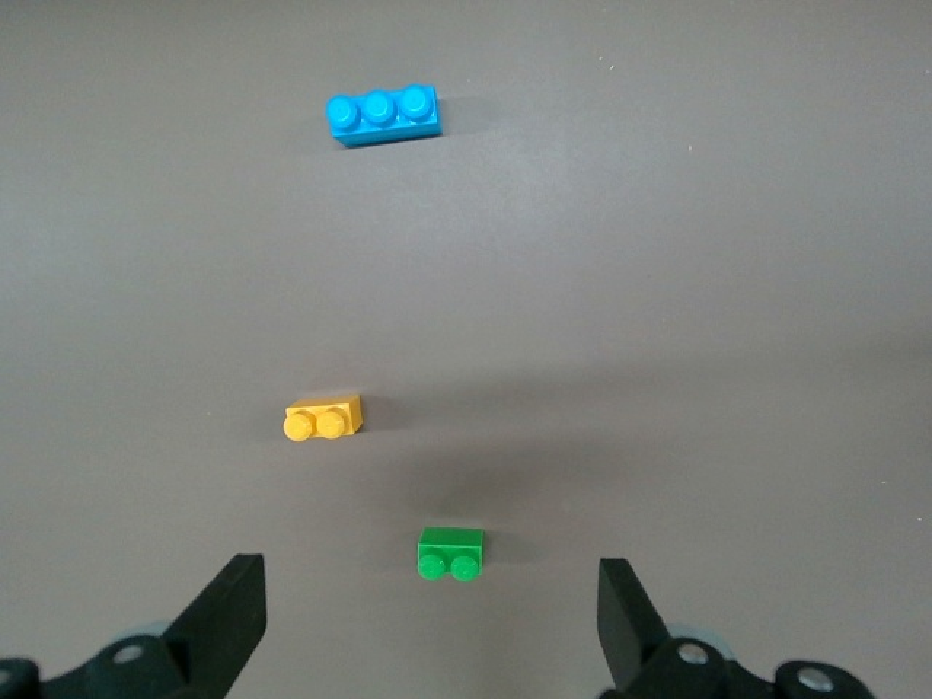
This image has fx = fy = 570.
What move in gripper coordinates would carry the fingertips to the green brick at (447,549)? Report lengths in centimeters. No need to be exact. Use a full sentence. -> It's 1 centimeter left, 16 centimeters down and 37 centimeters forward in the gripper's frame.
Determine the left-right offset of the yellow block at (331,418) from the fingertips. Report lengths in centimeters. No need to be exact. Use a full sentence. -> Centering the tool tip on the yellow block at (331,418) calls for a sideways translation of 12 centimeters left.
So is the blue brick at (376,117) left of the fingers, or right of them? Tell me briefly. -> The blue brick at (376,117) lies to the gripper's left.
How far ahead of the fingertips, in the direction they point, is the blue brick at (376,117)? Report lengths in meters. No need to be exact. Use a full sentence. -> Counting only the direction the gripper points, the blue brick at (376,117) is ahead of the jaw tips by 0.33 meters.
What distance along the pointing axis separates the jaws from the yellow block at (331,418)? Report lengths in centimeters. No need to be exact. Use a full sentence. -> The gripper's remaining advance to be level with the yellow block at (331,418) is 36 centimeters.
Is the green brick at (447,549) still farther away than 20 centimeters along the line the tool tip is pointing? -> Yes.
